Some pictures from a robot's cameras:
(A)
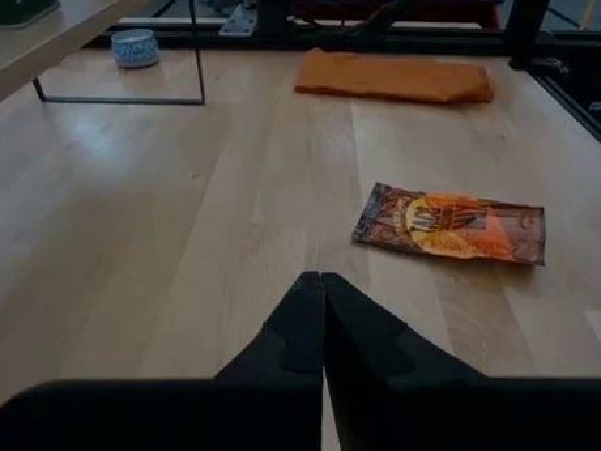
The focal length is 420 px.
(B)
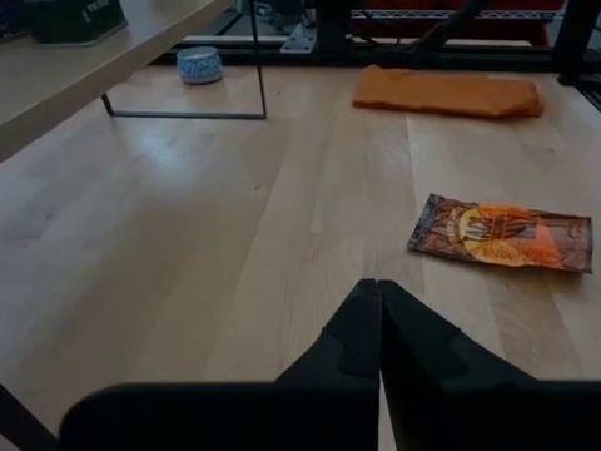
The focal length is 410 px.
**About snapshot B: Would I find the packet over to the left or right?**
Right.

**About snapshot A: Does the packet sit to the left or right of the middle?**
Right.

